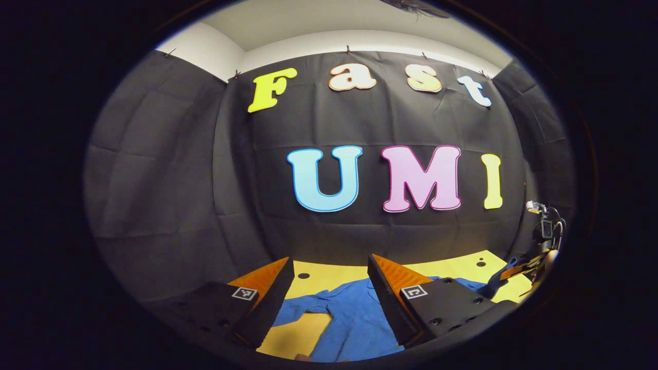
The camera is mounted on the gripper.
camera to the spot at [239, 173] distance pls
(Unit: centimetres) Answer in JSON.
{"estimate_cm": 82.4}
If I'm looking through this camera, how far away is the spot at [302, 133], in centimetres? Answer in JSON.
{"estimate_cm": 74.0}
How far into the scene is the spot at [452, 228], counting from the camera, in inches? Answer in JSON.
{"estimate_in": 24.3}
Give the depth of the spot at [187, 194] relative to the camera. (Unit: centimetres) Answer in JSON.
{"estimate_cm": 61.7}
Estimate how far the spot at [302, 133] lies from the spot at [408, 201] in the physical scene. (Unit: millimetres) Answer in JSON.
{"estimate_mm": 610}
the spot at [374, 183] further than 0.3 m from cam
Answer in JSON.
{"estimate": true}
